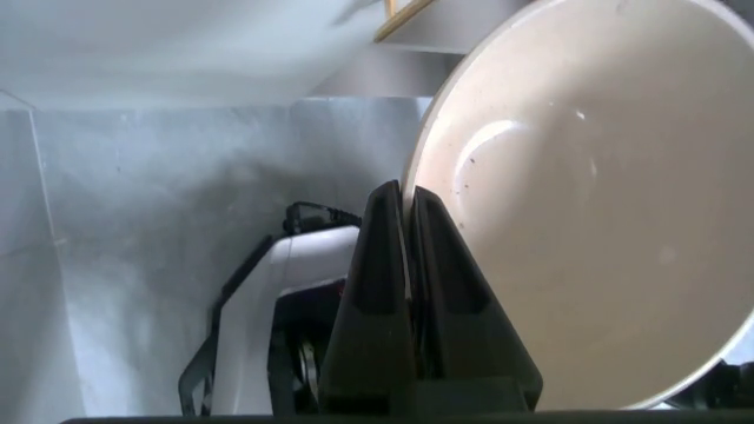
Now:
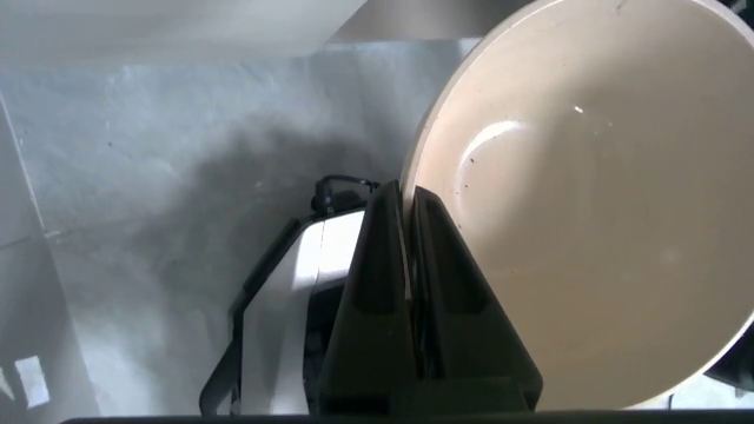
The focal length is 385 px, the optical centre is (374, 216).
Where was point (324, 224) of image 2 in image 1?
[292, 241]
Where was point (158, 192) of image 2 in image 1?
[154, 210]
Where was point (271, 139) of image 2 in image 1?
[254, 170]
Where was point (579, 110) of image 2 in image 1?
moved
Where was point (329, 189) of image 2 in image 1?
[297, 213]
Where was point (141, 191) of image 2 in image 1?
[140, 209]
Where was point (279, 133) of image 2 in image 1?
[261, 165]
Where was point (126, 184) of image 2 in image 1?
[128, 202]
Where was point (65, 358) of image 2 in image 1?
[62, 348]
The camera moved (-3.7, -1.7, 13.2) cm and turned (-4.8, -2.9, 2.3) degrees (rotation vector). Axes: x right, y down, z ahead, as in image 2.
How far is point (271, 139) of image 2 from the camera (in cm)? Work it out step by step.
In image 1: (254, 170)
Lens distortion: small
Corrected for the turn = (254, 170) rotated by (4.8, 2.9, -2.3) degrees = (271, 142)
Disparity in y = 142 - 139 = 3 px, too small to triangulate
Depth ~ 67.5 cm
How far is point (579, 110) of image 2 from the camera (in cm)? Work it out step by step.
In image 1: it moved, so can't triangulate
Depth ~ 17.6 cm
